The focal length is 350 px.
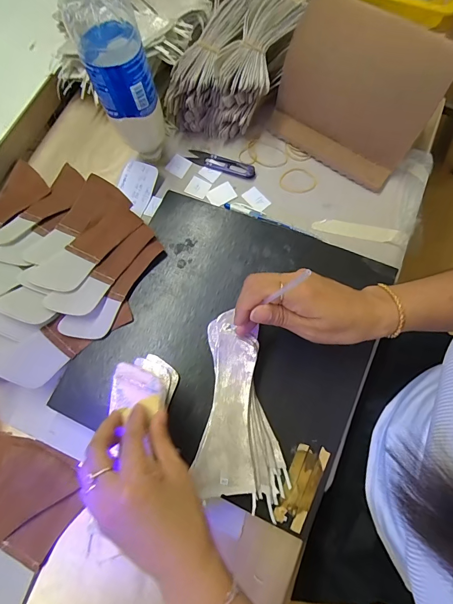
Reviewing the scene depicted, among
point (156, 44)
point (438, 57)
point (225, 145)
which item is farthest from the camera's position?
point (225, 145)

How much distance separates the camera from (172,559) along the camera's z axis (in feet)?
0.789

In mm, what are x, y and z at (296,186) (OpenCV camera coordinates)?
(95, -158, 473)

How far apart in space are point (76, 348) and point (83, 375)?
32mm

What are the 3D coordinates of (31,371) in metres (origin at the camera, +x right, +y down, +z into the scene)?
(-0.214, 0.076, 0.380)

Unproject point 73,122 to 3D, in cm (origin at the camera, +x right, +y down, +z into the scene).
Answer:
(-22.7, -26.6, 51.3)

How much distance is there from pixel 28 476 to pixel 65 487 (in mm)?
44

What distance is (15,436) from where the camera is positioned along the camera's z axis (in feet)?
1.298

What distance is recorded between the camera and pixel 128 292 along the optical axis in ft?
1.354

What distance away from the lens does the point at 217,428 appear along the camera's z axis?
34.5cm

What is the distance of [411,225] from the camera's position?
45.3cm

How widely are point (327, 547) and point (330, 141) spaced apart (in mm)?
506

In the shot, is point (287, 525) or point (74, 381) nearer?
point (287, 525)

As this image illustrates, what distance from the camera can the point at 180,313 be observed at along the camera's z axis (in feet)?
1.330

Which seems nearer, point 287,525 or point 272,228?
point 287,525

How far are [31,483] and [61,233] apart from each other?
0.953 feet

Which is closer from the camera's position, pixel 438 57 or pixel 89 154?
pixel 438 57

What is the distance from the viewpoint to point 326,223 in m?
0.454

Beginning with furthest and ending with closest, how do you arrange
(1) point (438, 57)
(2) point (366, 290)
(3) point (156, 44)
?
(3) point (156, 44), (1) point (438, 57), (2) point (366, 290)

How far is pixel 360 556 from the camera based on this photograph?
0.386 meters

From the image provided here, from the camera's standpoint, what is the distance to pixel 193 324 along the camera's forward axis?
402 millimetres

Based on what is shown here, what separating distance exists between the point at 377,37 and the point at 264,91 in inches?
5.40

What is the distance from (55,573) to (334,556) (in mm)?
302
